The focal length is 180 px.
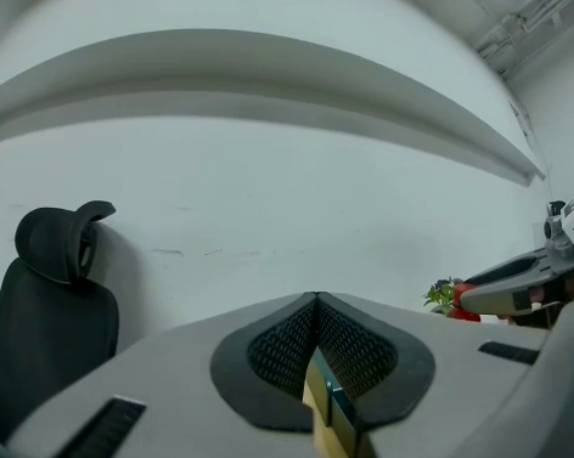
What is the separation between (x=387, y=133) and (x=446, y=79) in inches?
16.86

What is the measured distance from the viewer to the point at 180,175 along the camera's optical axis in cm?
40.4

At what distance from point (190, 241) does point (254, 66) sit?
49.4 centimetres

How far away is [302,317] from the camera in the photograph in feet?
0.321

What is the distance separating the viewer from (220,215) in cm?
41.2

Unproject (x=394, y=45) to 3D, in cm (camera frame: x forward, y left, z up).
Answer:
(38.7, -36.7, 65.3)

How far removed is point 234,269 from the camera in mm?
406

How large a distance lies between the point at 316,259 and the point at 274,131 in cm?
35.1

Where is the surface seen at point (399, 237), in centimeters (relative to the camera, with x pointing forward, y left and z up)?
(48.3, -32.9, -3.4)

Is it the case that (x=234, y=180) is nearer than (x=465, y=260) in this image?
Yes

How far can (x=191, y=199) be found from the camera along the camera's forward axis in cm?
40.4

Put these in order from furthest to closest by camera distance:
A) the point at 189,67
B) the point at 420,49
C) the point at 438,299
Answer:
the point at 420,49
the point at 189,67
the point at 438,299

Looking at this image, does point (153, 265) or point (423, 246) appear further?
point (423, 246)

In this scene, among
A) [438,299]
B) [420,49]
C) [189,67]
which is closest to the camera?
[438,299]

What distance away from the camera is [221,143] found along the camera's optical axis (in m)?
0.426

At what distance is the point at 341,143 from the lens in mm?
483

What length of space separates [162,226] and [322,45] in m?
0.588

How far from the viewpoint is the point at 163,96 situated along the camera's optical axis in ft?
1.338

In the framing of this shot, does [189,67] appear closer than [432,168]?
Yes

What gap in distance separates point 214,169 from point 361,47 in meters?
0.541

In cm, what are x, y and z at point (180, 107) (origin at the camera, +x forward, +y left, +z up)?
(41.5, 30.7, 32.0)

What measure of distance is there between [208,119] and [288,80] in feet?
0.887

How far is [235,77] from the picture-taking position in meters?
0.440
